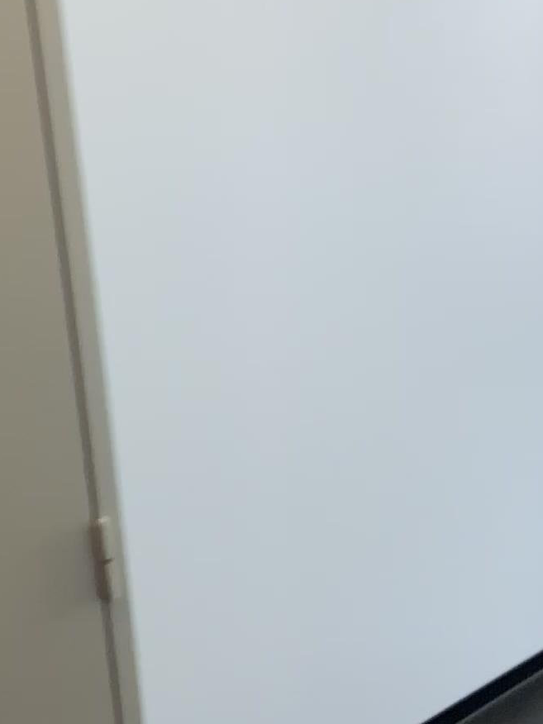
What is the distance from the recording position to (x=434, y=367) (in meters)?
2.38

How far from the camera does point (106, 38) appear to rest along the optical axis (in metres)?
1.78

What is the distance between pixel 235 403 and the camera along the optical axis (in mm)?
2100

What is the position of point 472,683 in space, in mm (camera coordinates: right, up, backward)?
(401, -643, -2650)

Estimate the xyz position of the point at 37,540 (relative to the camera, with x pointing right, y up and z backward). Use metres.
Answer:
(-0.23, -0.17, -1.31)

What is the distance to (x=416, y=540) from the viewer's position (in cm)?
245

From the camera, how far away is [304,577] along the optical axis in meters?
2.29

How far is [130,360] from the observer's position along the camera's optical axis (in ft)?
6.34

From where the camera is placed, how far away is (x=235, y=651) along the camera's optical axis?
222 cm

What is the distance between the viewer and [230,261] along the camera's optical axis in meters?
2.03

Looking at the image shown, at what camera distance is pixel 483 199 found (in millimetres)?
2371

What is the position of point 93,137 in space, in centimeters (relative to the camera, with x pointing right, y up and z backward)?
(-24, 30, -180)

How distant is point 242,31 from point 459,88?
1.59ft
